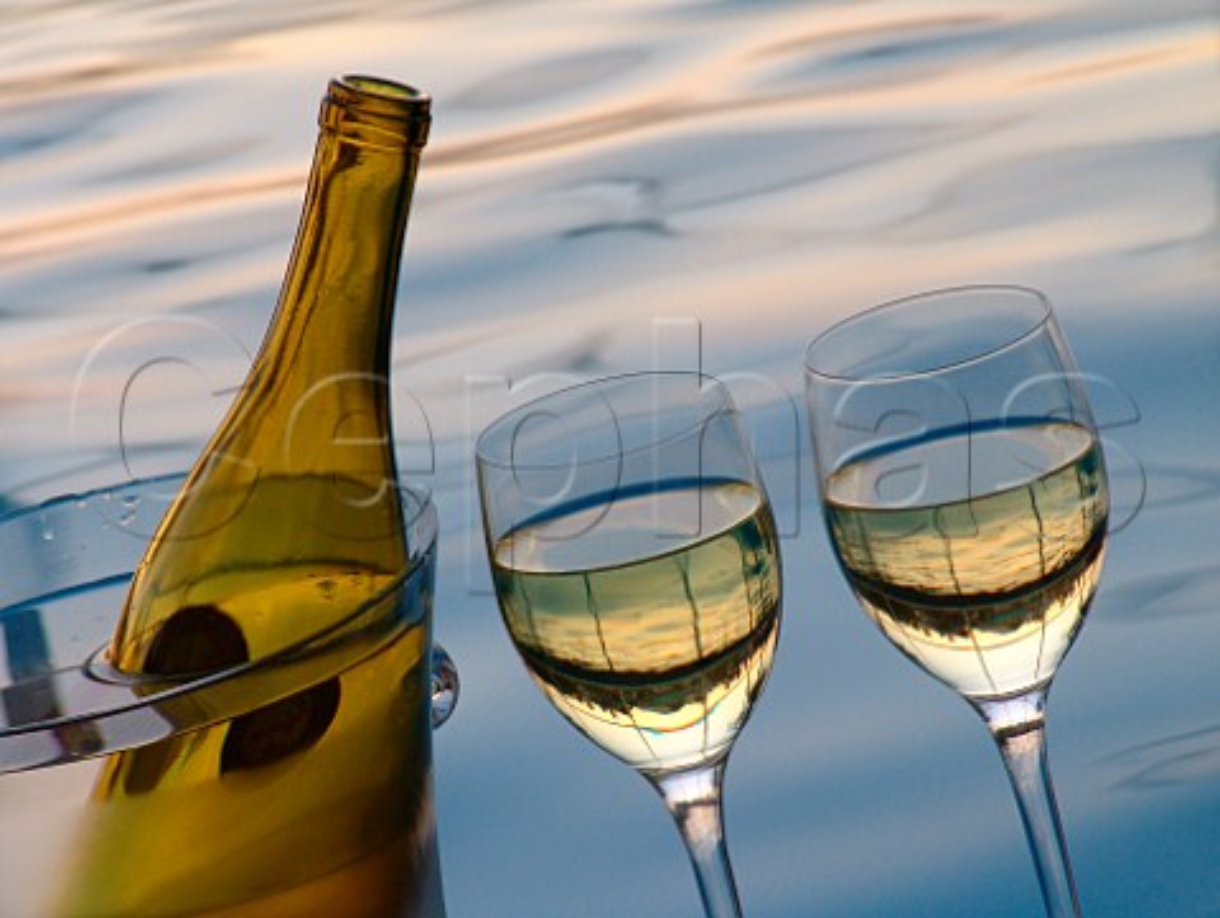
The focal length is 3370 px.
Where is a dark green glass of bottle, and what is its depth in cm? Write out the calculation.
Pixel: (288, 596)
Edges: (242, 916), (372, 85)
Apparent size = √((372 - 242)² + (916 - 85)²) = 841 px
Actual size ≈ 22.3 cm
Depth = focal length · actual size / apparent size = 3370 · 22.3 / 841 = 89.4 cm
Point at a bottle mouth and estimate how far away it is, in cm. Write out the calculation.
Pixel: (377, 110)
Edges: (324, 100), (430, 120)
Apparent size = √((430 - 324)² + (120 - 100)²) = 108 px
Actual size ≈ 2.9 cm
Depth = focal length · actual size / apparent size = 3370 · 2.9 / 108 = 90.5 cm
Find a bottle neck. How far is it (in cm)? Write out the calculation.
Pixel: (349, 240)
Edges: (313, 385), (385, 85)
Apparent size = √((385 - 313)² + (385 - 85)²) = 309 px
Actual size ≈ 8.4 cm
Depth = focal length · actual size / apparent size = 3370 · 8.4 / 309 = 91.6 cm
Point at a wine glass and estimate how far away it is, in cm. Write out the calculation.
Pixel: (639, 578)
Edges: (593, 385), (720, 914)
Apparent size = √((720 - 593)² + (914 - 385)²) = 544 px
Actual size ≈ 14.0 cm
Depth = focal length · actual size / apparent size = 3370 · 14.0 / 544 = 86.7 cm
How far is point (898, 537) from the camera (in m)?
0.865
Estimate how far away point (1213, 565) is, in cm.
114.5
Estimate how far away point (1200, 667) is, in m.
1.088
